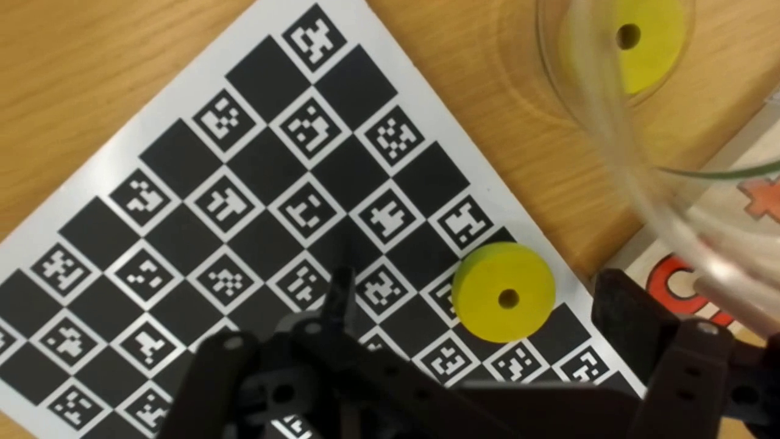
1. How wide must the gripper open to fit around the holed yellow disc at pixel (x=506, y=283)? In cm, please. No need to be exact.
~4cm
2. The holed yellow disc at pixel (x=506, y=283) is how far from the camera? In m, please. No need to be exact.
~0.16m
